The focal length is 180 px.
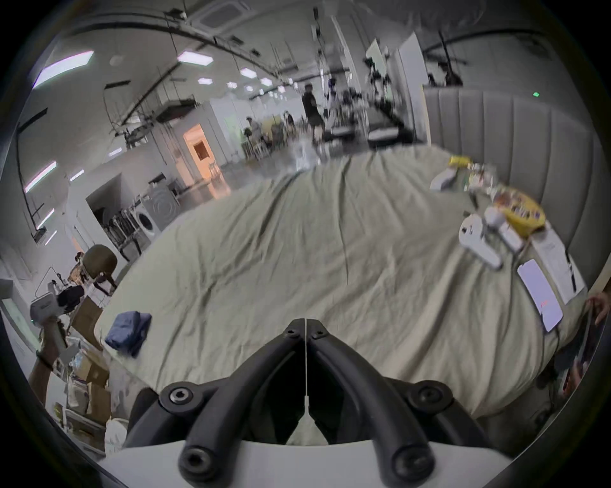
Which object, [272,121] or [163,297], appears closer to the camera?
[163,297]

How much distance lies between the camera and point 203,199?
12.798ft

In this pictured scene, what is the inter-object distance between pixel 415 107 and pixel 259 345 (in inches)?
142.61

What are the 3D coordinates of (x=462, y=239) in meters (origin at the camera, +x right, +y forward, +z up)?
(0.346, 0.300, 0.011)

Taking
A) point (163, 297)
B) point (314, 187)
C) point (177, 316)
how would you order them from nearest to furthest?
1. point (177, 316)
2. point (163, 297)
3. point (314, 187)

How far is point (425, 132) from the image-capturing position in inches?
82.37

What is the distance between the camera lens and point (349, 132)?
331.4cm

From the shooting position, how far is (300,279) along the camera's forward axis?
0.379 m

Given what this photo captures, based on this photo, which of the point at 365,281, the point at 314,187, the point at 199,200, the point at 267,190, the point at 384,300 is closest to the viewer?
the point at 384,300

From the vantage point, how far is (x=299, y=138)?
582.1 centimetres

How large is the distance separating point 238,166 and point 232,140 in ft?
4.930

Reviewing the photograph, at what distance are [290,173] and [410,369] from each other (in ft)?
3.396

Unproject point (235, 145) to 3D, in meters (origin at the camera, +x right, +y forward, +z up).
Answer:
(-2.745, 6.025, 3.828)

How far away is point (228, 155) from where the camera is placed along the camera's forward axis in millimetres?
6104

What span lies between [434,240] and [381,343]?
257 millimetres

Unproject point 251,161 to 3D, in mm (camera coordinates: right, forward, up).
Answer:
(-1799, 5417, 2742)

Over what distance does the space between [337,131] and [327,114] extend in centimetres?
70.5

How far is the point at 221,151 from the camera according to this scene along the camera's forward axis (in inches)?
234.99

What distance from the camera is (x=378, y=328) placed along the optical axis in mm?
252

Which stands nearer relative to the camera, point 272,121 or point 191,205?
point 191,205

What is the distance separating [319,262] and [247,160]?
6512 millimetres

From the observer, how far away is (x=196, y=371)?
10.13 inches

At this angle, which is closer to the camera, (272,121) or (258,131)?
(258,131)
